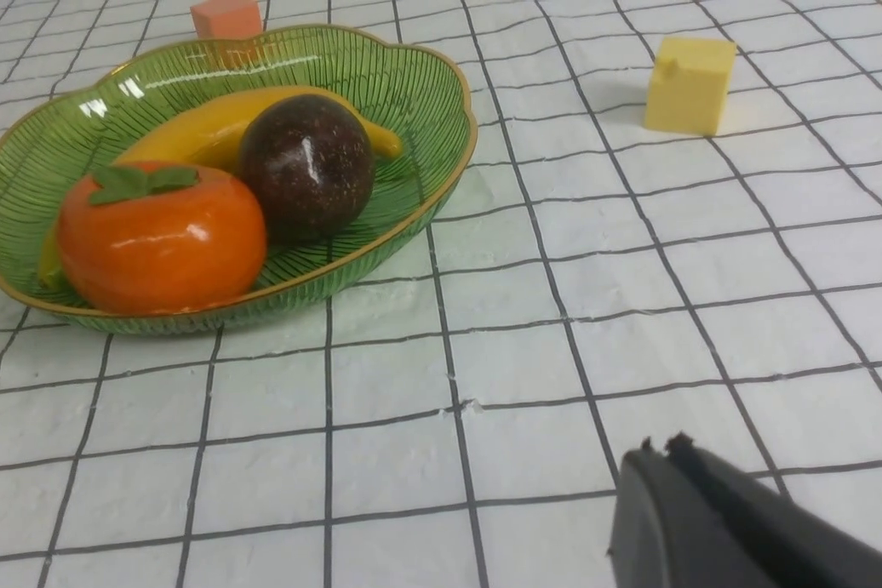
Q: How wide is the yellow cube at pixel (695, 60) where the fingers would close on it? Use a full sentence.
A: The width across the yellow cube at pixel (695, 60) works out to 35mm.
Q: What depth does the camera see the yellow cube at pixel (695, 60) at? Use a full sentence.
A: Seen from the camera, the yellow cube at pixel (695, 60) lies at a depth of 364mm.
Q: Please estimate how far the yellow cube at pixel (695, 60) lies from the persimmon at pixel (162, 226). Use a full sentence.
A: distance from the yellow cube at pixel (695, 60) to the persimmon at pixel (162, 226) is roughly 258mm
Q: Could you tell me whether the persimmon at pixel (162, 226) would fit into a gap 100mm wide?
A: yes
